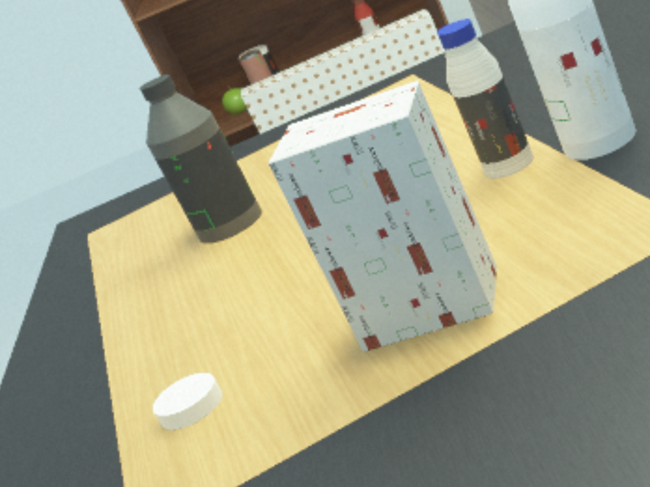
range the bottle at (484, 103) to the box at (387, 217) (metres)	0.231
depth reading for the bottle at (484, 103) (metres)	0.912
the spot at (445, 129) depth value (metres)	1.108
the cap at (187, 402) depth value (metres)	0.798
depth at the spot at (540, 25) (metres)	0.854
estimated depth of the box at (387, 217) (metres)	0.725
further back: the spot at (154, 191) or the spot at (570, 230)	spot at (154, 191)
